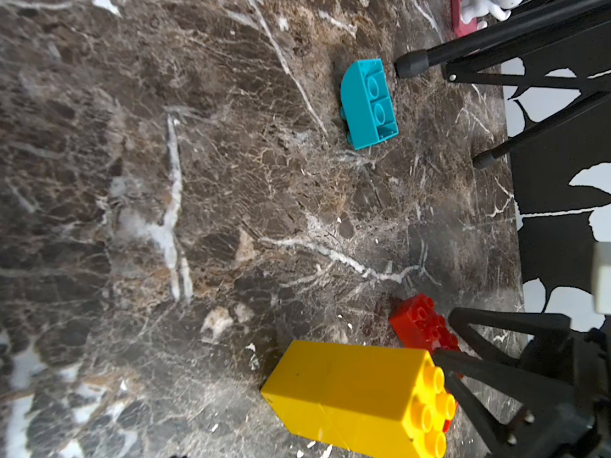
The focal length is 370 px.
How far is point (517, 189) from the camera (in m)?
0.712
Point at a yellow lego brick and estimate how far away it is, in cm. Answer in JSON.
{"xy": [367, 400], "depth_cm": 14.4}
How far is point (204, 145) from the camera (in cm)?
16.4
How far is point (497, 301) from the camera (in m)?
0.519
